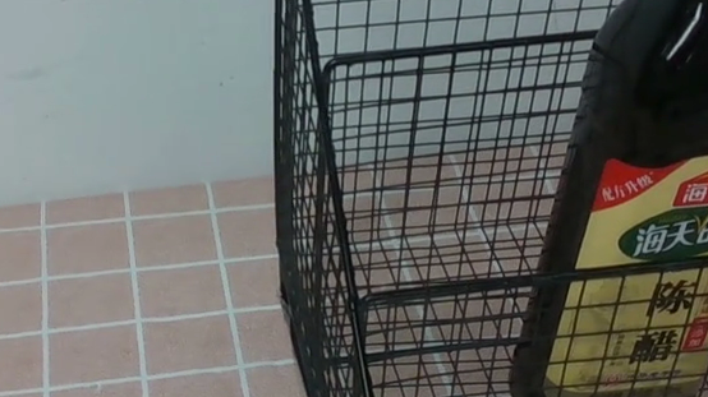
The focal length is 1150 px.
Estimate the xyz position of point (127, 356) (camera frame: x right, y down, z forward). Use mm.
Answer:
(-111, 78, 558)

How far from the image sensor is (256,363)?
0.56 meters

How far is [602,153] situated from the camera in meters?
0.39

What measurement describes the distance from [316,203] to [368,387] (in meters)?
0.10

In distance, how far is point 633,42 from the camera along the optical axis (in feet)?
1.22

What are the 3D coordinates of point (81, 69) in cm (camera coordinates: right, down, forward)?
(-14.3, -6.8, 59.9)

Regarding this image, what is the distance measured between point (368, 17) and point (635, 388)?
24.7cm

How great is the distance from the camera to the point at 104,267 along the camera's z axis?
1.997 ft

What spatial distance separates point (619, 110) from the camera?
0.38 meters

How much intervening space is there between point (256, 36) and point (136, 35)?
0.06 metres

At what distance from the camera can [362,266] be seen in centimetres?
61.0

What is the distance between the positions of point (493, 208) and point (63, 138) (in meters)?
0.24

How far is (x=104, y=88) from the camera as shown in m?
0.61

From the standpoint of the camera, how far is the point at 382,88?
2.098ft

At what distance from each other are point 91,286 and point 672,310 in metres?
0.30

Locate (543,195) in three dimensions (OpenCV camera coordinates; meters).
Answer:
(0.103, -0.001, 0.656)

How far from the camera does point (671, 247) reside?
15.82 inches

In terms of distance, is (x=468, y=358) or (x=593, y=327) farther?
(x=468, y=358)

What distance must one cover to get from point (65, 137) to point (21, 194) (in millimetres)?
47
